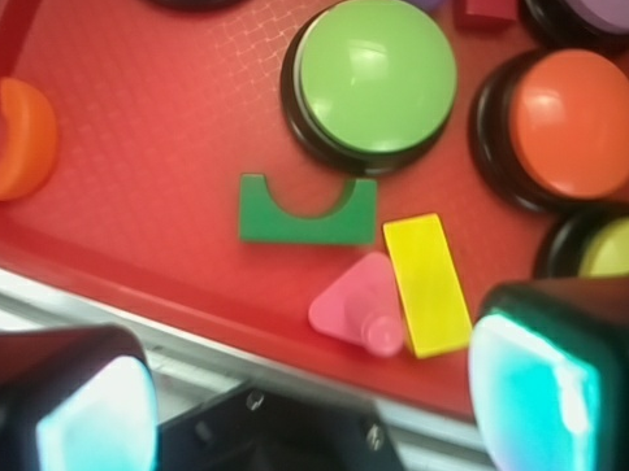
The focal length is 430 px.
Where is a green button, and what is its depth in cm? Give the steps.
Pixel: (378, 72)
Opposite edges: (299, 74), (455, 74)
Apparent span = 455 - 299 = 156 px
Physical span ≈ 7.0 cm
Distance = focal length · physical span / apparent span = 430 · 7.0 / 156 = 19.3 cm
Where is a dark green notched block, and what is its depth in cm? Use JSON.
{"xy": [348, 225], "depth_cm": 19.0}
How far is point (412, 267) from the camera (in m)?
0.210
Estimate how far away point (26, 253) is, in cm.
19.2
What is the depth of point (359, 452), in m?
0.201
